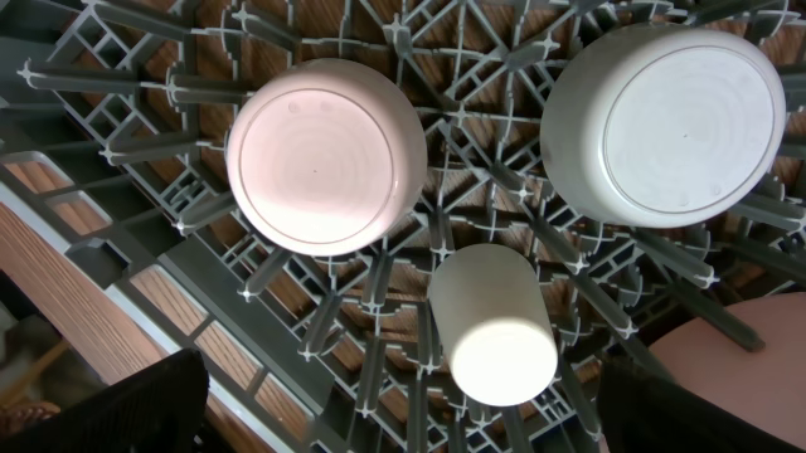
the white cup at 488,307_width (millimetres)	61
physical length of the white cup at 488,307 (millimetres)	98
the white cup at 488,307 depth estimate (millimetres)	216
